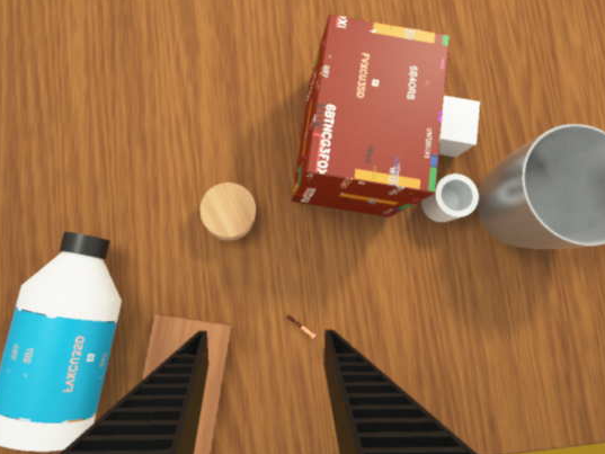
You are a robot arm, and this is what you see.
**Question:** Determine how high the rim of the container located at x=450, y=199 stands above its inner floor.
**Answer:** 23 mm

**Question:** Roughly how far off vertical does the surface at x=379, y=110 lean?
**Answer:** 90°

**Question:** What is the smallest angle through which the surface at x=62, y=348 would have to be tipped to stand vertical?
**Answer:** 68°

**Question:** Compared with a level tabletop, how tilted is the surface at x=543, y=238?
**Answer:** 89°

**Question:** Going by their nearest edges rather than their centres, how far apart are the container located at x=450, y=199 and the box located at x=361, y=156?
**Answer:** 24 mm

